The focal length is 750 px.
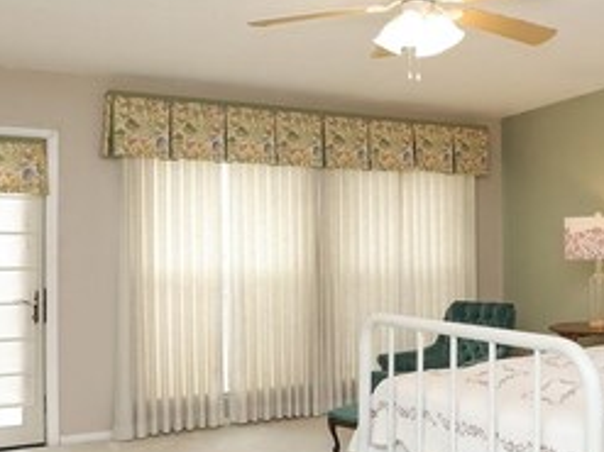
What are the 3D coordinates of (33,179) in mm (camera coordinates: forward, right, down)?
(4810, -1564, -269)

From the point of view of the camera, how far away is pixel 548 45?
3.86 metres

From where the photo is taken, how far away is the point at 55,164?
486cm

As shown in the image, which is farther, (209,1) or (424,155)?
(424,155)

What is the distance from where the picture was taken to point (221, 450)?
4.45m

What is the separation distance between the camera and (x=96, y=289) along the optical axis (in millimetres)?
4895

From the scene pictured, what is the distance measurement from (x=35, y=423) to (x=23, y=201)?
53.3 inches

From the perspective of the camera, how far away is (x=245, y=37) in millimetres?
3983

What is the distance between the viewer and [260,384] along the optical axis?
512 centimetres

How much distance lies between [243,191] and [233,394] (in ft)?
4.45

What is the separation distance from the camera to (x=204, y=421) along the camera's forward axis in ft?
16.4

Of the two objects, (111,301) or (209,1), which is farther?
(111,301)

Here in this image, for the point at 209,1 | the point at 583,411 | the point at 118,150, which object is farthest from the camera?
the point at 118,150

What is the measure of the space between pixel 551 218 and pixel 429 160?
1017 millimetres

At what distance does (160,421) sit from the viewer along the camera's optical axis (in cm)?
492

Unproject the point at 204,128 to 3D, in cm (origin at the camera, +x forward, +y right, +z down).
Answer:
(498, -59, -62)

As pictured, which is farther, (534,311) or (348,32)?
(534,311)

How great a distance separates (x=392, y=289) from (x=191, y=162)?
1682mm

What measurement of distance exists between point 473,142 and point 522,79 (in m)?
1.13

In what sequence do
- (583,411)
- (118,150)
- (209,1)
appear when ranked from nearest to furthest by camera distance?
1. (583,411)
2. (209,1)
3. (118,150)

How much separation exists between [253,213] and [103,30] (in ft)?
5.33

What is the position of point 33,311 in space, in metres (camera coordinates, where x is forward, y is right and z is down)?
(4.85, -1.59, 0.53)

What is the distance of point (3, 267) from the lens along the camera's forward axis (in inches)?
191
